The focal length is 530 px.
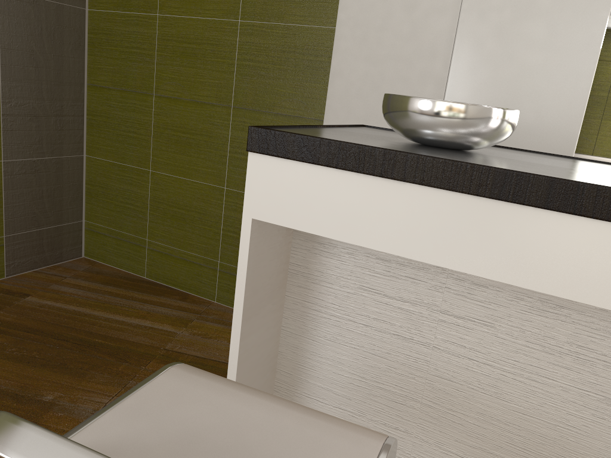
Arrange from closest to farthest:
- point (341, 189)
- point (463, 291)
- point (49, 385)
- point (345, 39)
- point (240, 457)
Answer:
point (240, 457) → point (341, 189) → point (463, 291) → point (49, 385) → point (345, 39)

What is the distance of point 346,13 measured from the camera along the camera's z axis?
235 cm

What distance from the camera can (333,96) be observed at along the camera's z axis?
244 cm

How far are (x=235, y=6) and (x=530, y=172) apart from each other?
2.06 m

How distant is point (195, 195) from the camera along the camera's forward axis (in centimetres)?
291

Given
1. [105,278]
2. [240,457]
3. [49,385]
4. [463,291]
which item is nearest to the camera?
[240,457]

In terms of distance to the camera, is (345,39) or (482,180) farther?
(345,39)

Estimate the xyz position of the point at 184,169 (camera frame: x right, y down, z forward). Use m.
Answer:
(-0.67, -0.33, 2.91)

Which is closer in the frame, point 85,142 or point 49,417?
point 49,417

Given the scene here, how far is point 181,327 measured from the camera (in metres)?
2.64

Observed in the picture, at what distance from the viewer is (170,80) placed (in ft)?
9.34

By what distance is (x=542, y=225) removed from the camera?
88 centimetres

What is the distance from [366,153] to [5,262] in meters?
2.64

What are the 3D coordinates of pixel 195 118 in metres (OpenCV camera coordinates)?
(-0.59, -0.59, 2.82)

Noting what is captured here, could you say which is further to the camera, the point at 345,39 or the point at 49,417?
the point at 345,39

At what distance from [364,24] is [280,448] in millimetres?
2009

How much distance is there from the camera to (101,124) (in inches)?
123

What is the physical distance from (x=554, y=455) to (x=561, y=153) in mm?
1289

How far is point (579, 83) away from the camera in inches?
78.4

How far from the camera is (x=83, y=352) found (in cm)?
230

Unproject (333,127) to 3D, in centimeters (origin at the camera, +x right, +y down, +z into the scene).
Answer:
(8, -28, 145)

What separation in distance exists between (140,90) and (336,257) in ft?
6.91

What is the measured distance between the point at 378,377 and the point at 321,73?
1.58m
